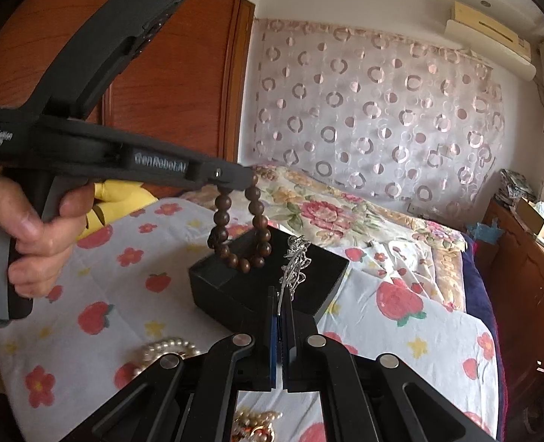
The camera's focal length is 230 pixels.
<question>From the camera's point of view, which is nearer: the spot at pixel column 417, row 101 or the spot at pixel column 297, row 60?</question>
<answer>The spot at pixel column 417, row 101</answer>
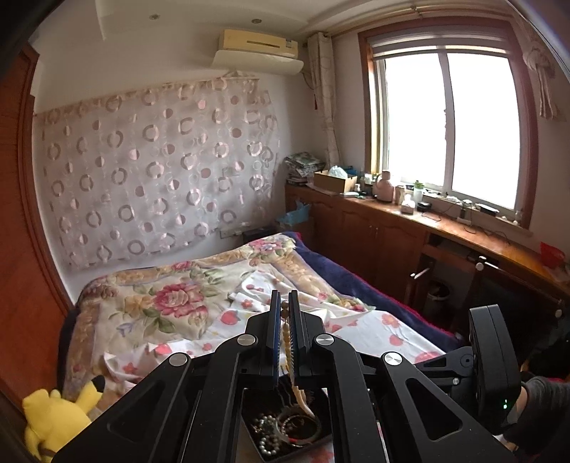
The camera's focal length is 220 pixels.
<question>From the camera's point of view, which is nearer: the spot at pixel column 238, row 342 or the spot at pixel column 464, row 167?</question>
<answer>The spot at pixel column 238, row 342</answer>
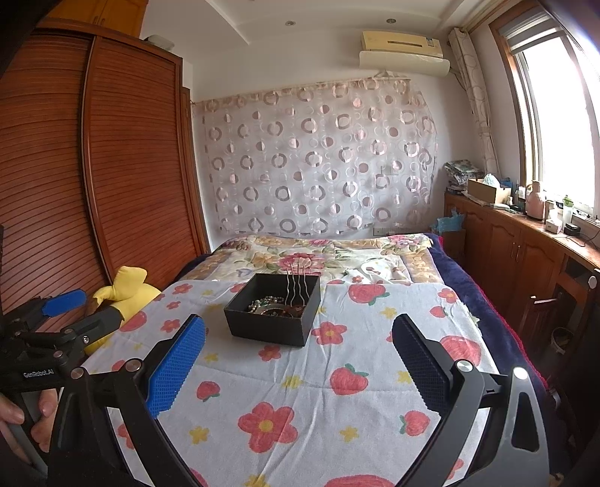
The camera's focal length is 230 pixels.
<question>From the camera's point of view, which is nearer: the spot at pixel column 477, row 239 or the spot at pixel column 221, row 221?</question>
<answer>The spot at pixel column 477, row 239</answer>
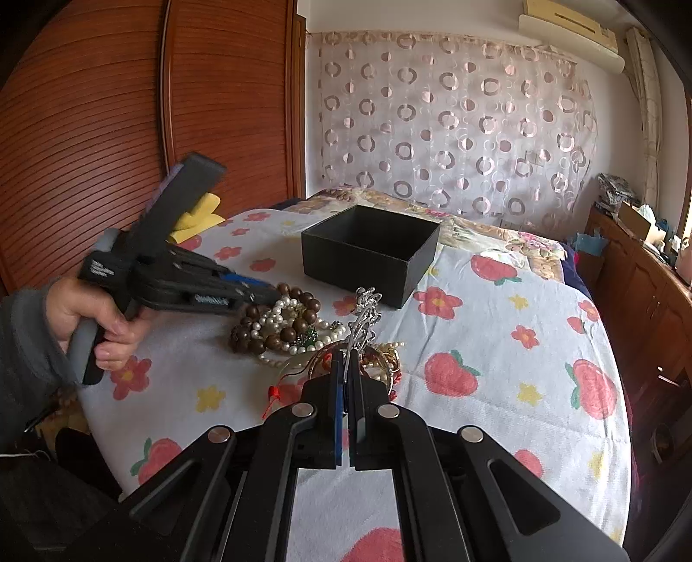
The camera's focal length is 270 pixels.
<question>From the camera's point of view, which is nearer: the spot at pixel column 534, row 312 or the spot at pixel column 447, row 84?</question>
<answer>The spot at pixel column 534, row 312</answer>
